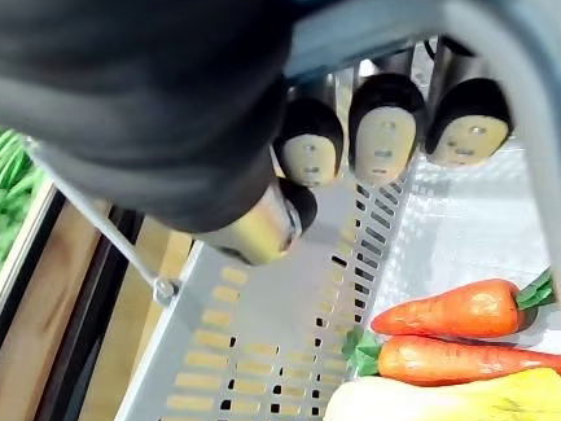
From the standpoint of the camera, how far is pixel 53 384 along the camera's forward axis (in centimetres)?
37.8

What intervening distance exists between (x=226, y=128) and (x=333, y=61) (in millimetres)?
23

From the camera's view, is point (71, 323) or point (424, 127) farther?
point (71, 323)

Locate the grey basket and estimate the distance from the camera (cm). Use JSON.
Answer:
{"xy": [249, 386], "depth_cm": 28.7}

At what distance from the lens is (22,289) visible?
376 mm

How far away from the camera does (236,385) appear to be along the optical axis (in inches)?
10.99

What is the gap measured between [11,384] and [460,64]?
0.420 m

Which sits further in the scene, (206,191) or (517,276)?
(517,276)

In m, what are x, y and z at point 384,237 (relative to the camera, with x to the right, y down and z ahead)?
(0.102, 0.026, 0.379)

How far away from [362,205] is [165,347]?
214 mm

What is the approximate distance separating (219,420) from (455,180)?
11.27 inches

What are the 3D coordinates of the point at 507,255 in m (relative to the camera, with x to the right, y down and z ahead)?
(0.192, 0.038, 0.323)

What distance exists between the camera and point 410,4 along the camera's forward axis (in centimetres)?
5.8

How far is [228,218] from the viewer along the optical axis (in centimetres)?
8.7

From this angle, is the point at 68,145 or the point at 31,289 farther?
the point at 31,289

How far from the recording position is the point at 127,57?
2.11 inches

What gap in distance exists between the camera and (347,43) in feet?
0.214

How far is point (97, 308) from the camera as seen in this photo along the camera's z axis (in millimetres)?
425
